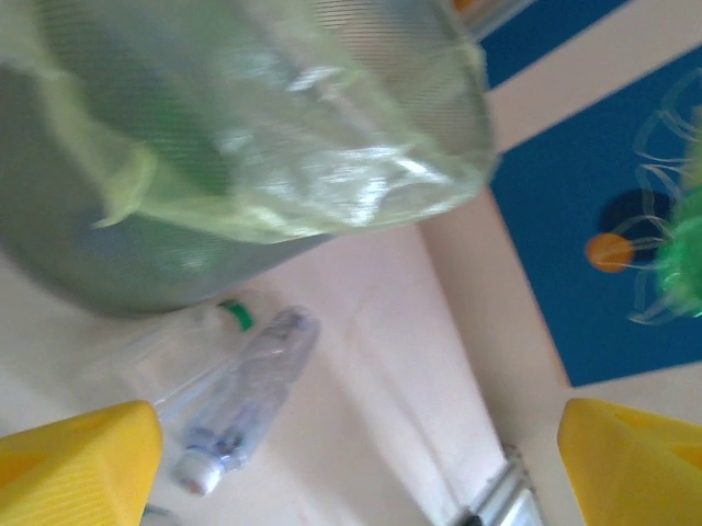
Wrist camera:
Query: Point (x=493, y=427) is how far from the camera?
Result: 718 mm
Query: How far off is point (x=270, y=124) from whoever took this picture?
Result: 123 mm
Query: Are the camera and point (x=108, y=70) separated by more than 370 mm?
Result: nope
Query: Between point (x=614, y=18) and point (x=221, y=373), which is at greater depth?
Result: point (x=614, y=18)
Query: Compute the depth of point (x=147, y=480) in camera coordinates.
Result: 90 mm
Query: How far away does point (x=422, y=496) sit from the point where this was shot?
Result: 522 mm
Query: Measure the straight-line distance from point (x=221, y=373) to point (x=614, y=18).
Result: 752 mm
